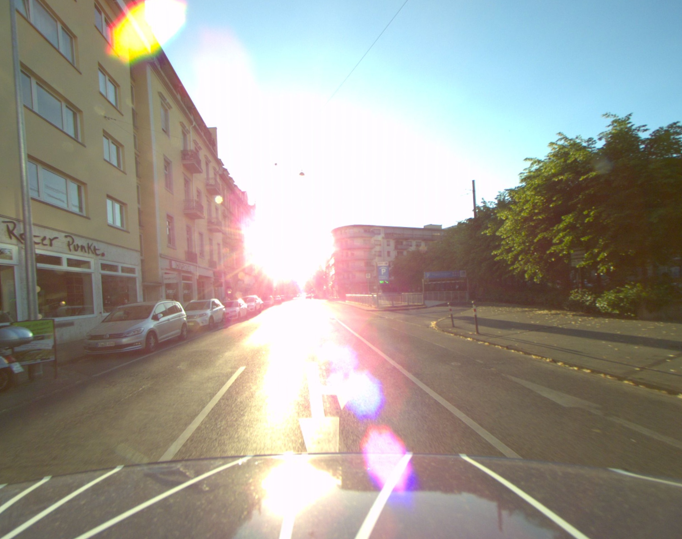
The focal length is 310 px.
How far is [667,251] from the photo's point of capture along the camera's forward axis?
11.9 m

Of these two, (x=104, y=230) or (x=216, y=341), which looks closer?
(x=216, y=341)

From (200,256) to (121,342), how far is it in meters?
20.2

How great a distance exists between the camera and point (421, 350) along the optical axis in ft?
27.5

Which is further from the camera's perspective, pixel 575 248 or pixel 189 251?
pixel 189 251

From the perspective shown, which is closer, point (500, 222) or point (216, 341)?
point (216, 341)

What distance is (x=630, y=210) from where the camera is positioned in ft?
41.1

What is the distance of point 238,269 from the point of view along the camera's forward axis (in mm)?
39356

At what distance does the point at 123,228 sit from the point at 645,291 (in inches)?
906

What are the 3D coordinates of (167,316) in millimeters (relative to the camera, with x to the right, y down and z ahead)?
(-6241, 1655, 10205)

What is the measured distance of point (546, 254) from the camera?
1654 cm

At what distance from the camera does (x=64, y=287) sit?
15469 mm

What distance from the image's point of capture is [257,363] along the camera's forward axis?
7.18m

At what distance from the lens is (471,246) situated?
28104 mm

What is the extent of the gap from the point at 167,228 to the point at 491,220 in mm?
22899

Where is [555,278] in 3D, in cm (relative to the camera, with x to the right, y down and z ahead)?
(1040, 54, 1668)

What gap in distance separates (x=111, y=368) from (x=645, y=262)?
17.4 m

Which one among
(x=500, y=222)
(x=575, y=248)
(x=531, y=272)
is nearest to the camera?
(x=575, y=248)

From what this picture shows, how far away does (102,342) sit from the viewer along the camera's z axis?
771cm

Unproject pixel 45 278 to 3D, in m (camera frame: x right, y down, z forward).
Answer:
(-16.62, 0.43, 15.37)

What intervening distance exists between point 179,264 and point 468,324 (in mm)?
19104

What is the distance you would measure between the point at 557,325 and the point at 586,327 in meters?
0.88

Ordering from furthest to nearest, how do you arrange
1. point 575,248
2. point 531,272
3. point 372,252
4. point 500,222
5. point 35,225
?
point 372,252 → point 500,222 → point 531,272 → point 575,248 → point 35,225
